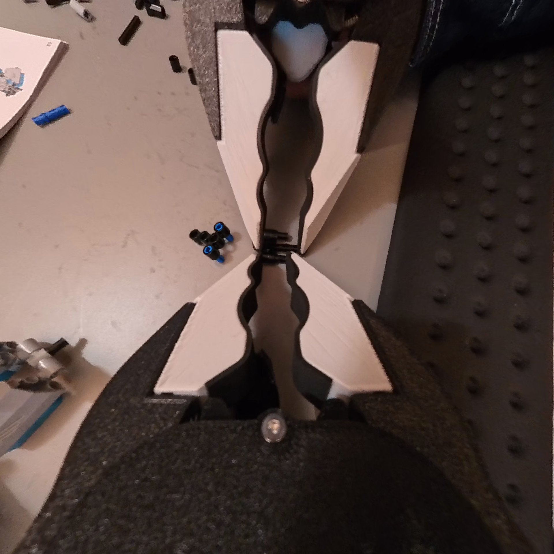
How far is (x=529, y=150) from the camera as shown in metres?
0.17

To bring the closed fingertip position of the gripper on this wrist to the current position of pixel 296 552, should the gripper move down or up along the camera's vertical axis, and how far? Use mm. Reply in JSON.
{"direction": "down", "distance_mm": 58}

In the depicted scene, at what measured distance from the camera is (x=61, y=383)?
0.427 ft

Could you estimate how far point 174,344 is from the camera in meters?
0.08

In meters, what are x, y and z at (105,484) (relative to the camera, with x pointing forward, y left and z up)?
(0.043, 0.032, -0.039)

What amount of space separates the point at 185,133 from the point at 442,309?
21.3 centimetres

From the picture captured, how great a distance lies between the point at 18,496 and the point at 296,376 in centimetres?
16.1

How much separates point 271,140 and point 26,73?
7.63 inches

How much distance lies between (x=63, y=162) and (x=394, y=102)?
10.22 inches

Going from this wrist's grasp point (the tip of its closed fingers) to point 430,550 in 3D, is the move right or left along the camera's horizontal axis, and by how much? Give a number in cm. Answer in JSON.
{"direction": "right", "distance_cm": 2.4}

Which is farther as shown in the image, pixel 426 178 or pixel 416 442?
pixel 426 178

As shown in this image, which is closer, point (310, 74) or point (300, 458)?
point (300, 458)

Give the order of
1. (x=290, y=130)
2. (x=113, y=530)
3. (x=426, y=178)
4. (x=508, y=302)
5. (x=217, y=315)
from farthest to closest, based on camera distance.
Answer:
(x=290, y=130), (x=426, y=178), (x=508, y=302), (x=217, y=315), (x=113, y=530)

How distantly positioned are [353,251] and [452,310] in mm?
67

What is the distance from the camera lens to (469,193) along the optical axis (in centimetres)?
15.4

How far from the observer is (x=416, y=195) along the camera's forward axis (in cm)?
15.8

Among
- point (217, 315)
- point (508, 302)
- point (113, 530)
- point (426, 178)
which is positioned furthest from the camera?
point (426, 178)

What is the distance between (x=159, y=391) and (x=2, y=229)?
18.0 cm

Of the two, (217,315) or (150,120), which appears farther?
(150,120)

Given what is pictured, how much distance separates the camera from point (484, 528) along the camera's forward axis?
0.128 ft

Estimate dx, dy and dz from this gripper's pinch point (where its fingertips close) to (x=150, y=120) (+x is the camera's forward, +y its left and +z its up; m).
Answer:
(0.025, 0.097, 0.105)

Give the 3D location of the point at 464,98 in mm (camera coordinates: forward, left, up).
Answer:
(175, -141, 134)

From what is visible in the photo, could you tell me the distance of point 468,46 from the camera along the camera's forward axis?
0.18 m

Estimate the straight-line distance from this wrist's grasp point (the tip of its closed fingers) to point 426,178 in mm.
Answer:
116

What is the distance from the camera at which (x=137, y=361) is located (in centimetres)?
7.0

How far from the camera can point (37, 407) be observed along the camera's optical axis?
0.11 metres

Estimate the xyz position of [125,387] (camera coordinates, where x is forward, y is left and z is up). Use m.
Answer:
(0.063, 0.041, -0.030)
